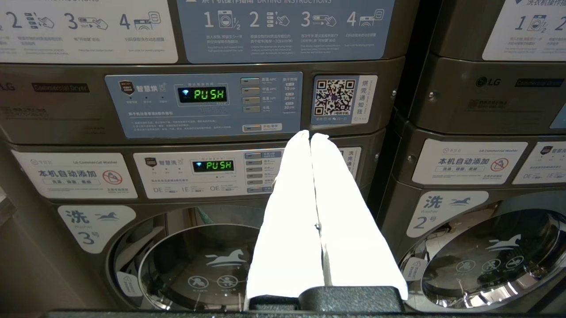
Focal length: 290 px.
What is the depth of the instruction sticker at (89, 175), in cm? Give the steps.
Physical span ≈ 19.6 cm
Edges: (27, 174), (130, 177)
Apparent span = √((130 - 27)² + (177 - 174)²) = 103 px
Depth = focal length × physical span / apparent span = 290 × 19.6 / 103 = 55.2 cm
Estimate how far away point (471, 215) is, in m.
0.674
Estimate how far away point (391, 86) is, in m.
0.474
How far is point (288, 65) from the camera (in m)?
0.418
